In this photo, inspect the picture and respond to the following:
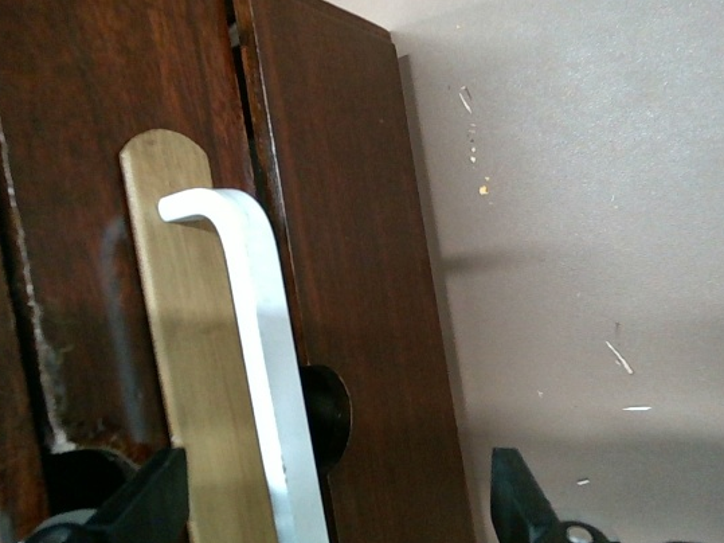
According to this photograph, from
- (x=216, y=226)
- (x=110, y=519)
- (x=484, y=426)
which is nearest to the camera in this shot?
(x=110, y=519)

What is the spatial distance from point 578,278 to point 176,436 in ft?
0.593

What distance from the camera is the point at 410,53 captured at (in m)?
0.269

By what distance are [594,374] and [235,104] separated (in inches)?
7.56

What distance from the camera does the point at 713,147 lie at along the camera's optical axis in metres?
0.198

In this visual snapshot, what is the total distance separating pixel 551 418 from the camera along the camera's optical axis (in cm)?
25.2

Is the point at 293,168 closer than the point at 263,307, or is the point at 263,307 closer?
the point at 263,307

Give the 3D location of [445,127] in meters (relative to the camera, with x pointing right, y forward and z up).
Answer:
(0.042, 0.263, 0.074)

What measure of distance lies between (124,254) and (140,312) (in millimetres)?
16

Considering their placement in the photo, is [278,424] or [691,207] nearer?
[278,424]

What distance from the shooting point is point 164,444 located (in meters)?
0.139

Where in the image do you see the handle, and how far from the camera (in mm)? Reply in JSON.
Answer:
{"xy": [261, 338], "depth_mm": 133}

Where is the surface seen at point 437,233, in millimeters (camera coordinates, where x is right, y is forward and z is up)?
(40, 274, 20)

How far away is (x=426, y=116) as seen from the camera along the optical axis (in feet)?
0.880

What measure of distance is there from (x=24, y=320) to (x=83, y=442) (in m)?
0.032

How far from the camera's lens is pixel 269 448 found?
0.448ft

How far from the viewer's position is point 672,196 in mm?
209

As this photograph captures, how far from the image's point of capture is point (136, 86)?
14.6 centimetres
